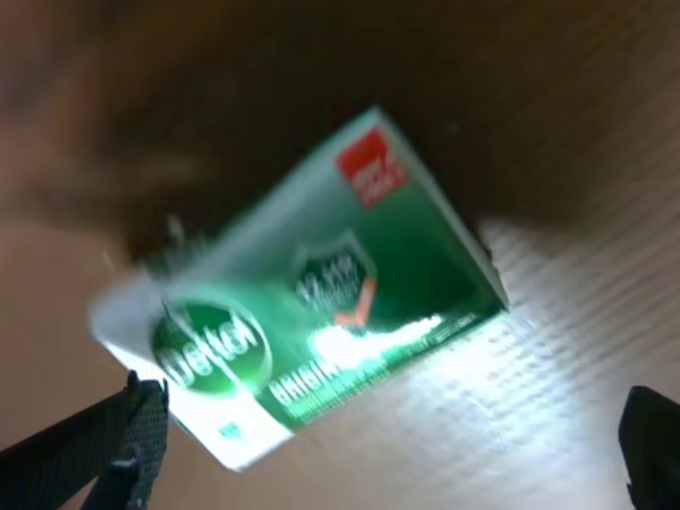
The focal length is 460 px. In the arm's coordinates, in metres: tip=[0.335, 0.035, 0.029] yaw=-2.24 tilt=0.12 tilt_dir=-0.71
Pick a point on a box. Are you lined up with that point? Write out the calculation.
Box: at (310, 284)
Spot straight below the gripper: (391, 382)
Gap right in the picture ≈ -0.017 m
Gap up in the picture ≈ 0.025 m
Picture right, in the arm's axes = (cos(yaw), sin(yaw)) = (cos(-2.24), sin(-2.24)) = (-0.620, -0.784)
Picture up, in the arm's axes = (-sin(yaw), cos(yaw)) = (0.784, -0.620)
Move = gap right × picture right + gap up × picture up = -0.017 × (-0.620, -0.784) + 0.025 × (0.784, -0.620) = (0.030, -0.002) m
Target = tip + move = (0.335, 0.035) + (0.030, -0.002) = (0.365, 0.033) m
Distance to move = √(0.030² + (-0.002)²) = 0.030 m
Lined up (within 0.02 m)? 0.030 ≥ 0.02, so no
